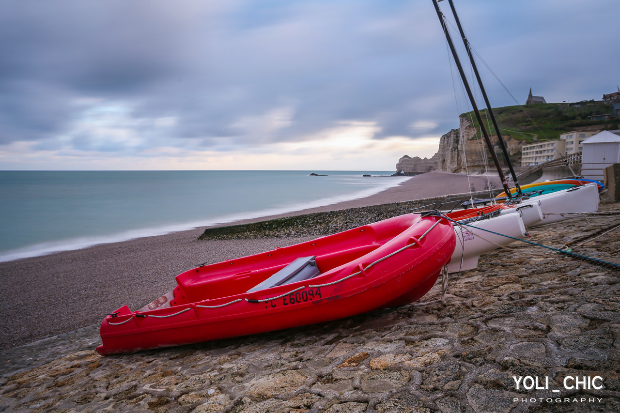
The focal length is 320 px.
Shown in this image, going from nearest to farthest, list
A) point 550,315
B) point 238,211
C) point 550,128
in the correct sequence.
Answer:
point 550,315
point 238,211
point 550,128

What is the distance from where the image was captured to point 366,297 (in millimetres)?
2971

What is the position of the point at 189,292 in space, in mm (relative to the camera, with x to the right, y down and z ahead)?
(-1689, 1205, 4441)

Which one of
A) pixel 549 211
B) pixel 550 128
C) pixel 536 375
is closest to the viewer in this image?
pixel 536 375

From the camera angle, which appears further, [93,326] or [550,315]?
[93,326]

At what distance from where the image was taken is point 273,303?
310 cm

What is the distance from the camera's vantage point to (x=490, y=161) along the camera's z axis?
38.2 metres

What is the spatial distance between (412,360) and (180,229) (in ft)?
48.9

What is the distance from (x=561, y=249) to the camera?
4.36m

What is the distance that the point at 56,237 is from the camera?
14062 mm

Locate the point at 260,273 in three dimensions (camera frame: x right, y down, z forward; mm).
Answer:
(-669, 916, 4324)

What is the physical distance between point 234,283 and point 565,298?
12.0 ft

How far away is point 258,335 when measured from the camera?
3484 millimetres

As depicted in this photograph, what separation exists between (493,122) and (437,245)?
283 inches

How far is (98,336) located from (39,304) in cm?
239

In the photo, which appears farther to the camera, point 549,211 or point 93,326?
point 549,211

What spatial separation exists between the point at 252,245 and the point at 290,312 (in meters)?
6.41

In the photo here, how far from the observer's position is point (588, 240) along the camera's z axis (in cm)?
439

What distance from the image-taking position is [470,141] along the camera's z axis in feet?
136

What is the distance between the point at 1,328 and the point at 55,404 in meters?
3.41

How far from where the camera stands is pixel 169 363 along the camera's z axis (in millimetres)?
3176

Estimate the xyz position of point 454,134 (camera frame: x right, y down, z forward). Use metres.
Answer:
(26.10, -13.03, 57.34)
